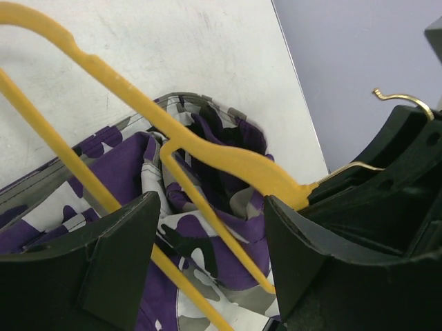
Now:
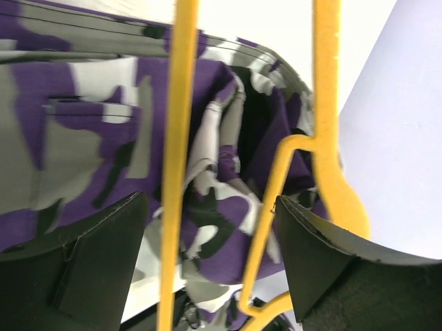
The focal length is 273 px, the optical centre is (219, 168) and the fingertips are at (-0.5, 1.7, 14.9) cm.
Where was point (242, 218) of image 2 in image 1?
[202, 228]
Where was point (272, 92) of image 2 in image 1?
[193, 118]
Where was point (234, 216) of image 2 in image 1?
[197, 231]
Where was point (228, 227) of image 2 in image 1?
[205, 242]
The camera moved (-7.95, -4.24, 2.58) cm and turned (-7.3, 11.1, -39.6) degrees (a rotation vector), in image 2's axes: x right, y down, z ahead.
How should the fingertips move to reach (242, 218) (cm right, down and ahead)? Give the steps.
In image 1: (202, 228)
Lens distortion: small
Without the rotation = (202, 228) rotated by (7.3, -11.1, 39.6) degrees = (128, 154)
Parallax in x = 128 − 242 = -114 px
Pixels from centre = 128 − 219 = -91 px
Depth = (focal length × move right − pixels from centre × move ahead) ÷ parallax = (273 × (-7.95) − (-91) × 2.58) ÷ (-114) = (-2170.35 − (-234.78)) ÷ (-114) = -1935.57 ÷ (-114) = 17.0 cm
Right of the camera = (x − centre x) × depth ÷ focal length = (242 − 219) × 17.0 ÷ 273 = 1.4 cm
Down from the camera = (y − centre y) × depth ÷ focal length = (218 − 168) × 17.0 ÷ 273 = 3.1 cm
Offset = (right, down, depth) − fingertips = (1.4, 3.1, 17.0) − (-0.5, 1.7, 14.9) = (1.9, 1.4, 2.1) cm
Between the fingers? no
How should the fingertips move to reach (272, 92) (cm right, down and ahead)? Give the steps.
In image 1: (193, 118)
Lens distortion: small
Without the rotation = (193, 118) rotated by (7.3, -11.1, 39.6) degrees = (193, 58)
Parallax in x = 193 − 272 = -79 px
Pixels from centre = 193 − 219 = -26 px
Depth = (focal length × move right − pixels from centre × move ahead) ÷ parallax = (273 × (-7.95) − (-26) × 2.58) ÷ (-79) = (-2170.35 − (-67.08)) ÷ (-79) = -2103.27 ÷ (-79) = 26.6 cm
Right of the camera = (x − centre x) × depth ÷ focal length = (272 − 219) × 26.6 ÷ 273 = 5.2 cm
Down from the camera = (y − centre y) × depth ÷ focal length = (92 − 168) × 26.6 ÷ 273 = -7.4 cm
Offset = (right, down, depth) − fingertips = (5.2, -7.4, 26.6) − (-0.5, 1.7, 14.9) = (5.7, -9.1, 11.7) cm
Between the fingers? no
